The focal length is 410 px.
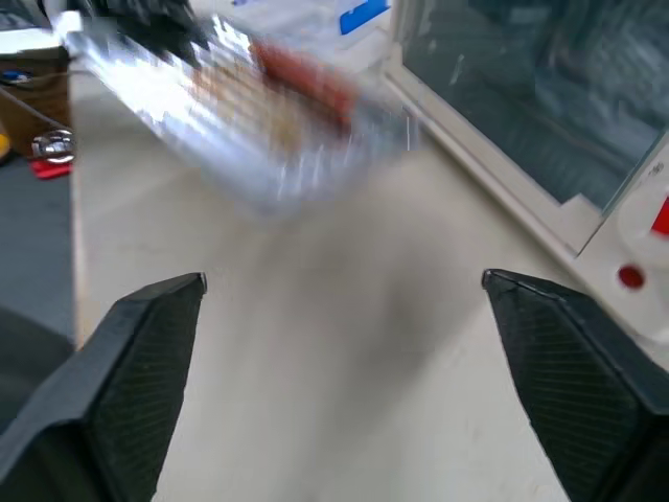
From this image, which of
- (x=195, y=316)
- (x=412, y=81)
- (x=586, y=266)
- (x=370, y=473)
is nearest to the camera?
(x=195, y=316)

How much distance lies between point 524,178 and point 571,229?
0.05 metres

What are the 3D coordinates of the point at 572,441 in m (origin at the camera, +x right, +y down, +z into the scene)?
(0.041, 0.032, 0.068)

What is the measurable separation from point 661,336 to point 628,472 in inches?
8.08

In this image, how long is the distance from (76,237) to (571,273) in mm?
314

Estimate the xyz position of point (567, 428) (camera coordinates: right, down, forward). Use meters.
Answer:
(0.041, 0.030, 0.070)

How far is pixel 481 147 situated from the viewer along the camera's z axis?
0.969 feet

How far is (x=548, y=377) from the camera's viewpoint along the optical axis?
0.246 feet

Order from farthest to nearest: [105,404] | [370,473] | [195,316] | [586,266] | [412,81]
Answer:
[412,81]
[586,266]
[370,473]
[195,316]
[105,404]

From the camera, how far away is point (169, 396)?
77 millimetres

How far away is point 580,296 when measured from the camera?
7.5cm

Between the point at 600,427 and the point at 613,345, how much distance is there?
1.3cm

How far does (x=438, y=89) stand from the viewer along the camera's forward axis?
1.091 ft

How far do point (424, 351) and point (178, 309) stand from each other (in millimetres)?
159

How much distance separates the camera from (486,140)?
11.46 inches

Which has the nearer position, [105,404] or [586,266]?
[105,404]

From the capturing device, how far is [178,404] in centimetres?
8.1

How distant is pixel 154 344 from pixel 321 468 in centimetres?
12.9

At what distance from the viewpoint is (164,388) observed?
0.07 m

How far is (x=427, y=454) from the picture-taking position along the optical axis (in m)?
0.17

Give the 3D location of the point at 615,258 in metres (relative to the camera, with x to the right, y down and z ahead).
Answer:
(0.153, 0.005, 0.219)

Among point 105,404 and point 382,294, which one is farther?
point 382,294
